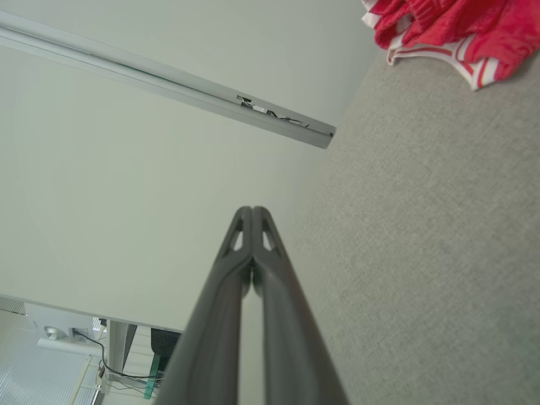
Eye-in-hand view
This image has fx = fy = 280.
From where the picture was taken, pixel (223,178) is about 29.2 inches away.
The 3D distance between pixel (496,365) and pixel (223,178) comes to 26.2 inches.
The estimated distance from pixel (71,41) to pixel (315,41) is 20.1 inches.
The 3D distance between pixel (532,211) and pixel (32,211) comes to 41.2 inches.
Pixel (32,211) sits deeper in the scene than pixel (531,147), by 24.5 inches.
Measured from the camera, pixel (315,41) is 22.3 inches away.
